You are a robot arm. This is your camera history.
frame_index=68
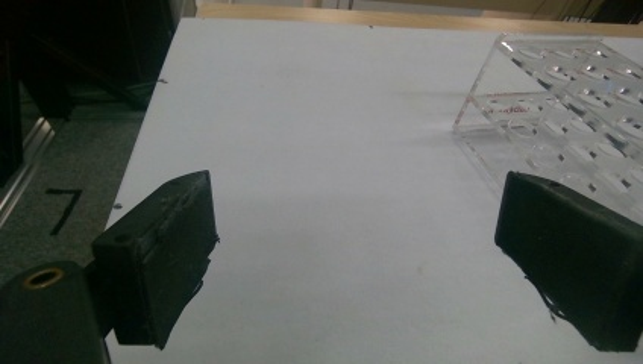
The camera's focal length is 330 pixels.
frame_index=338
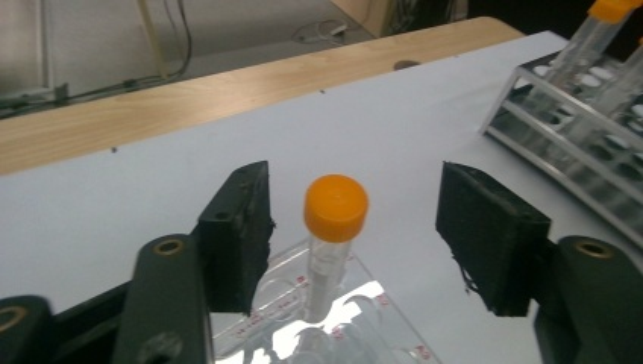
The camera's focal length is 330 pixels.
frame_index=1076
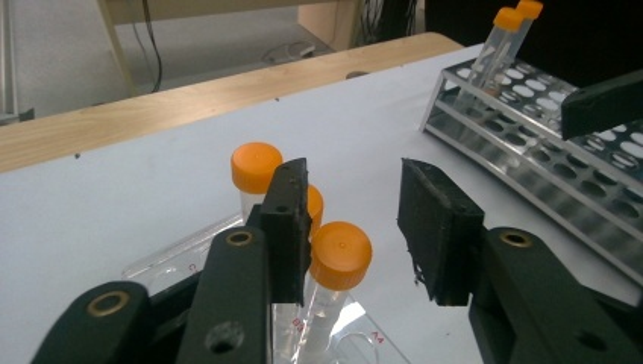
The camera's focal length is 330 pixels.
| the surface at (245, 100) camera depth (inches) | 16.0 |
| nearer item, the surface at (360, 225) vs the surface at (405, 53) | surface at (360, 225) |
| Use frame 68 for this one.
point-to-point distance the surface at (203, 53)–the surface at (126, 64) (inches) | 44.6 |
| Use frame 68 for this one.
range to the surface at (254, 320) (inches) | 5.5 |
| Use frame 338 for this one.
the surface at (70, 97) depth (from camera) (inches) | 52.9 |
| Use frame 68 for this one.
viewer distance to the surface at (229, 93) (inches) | 10.0 |
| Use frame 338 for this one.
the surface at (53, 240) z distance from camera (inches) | 8.5 |
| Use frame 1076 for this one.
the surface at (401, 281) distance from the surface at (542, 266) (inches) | 7.2 |
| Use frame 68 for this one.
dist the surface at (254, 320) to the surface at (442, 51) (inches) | 12.9 |
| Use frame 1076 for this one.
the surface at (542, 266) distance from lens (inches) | 2.5 |
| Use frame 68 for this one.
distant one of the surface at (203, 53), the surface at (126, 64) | surface at (126, 64) |
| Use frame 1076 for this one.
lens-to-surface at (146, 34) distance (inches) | 76.7 |
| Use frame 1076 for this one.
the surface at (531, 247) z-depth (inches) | 2.7 |
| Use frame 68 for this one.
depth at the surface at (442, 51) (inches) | 13.7 |
